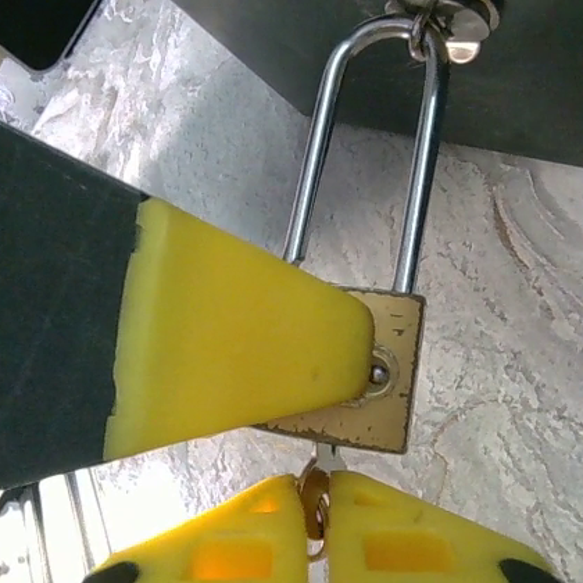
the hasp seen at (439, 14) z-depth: 102 millimeters
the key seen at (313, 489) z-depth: 85 millimeters
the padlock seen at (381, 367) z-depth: 86 millimeters
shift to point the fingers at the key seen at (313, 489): left 1 millimeter, up 9 millimeters
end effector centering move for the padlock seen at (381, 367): right 9 millimeters, up 25 millimeters
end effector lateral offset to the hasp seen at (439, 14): right 22 millimeters
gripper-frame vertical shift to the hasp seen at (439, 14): up 76 millimeters
